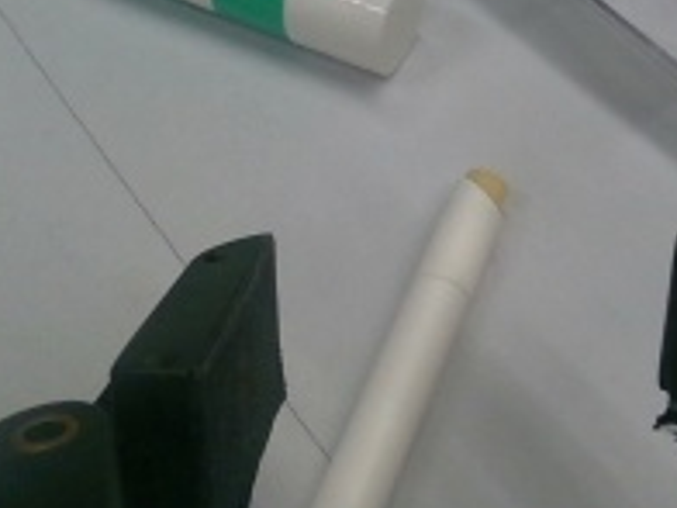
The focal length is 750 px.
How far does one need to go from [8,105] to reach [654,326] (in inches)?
6.47

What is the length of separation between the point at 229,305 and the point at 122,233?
0.334 ft

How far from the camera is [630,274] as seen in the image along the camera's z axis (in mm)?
157

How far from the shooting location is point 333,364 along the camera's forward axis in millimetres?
156

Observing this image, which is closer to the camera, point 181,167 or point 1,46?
point 181,167

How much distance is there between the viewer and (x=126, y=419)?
0.235 feet

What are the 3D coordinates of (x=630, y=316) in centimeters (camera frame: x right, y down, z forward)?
(6.2, 1.3, 15.3)

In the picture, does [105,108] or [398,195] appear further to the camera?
[105,108]

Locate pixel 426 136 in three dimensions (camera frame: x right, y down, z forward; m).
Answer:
(0.022, -0.028, 0.179)

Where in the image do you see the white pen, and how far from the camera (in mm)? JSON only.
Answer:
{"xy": [395, 406], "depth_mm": 141}

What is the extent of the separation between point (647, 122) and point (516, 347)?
0.07m

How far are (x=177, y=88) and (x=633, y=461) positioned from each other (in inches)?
5.42

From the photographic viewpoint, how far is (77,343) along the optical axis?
6.52 inches

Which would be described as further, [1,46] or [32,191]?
[1,46]

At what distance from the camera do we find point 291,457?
149 millimetres

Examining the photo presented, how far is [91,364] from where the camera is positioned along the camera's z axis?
163mm

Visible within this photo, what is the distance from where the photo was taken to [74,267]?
0.570 ft

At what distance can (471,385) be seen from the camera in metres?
0.15
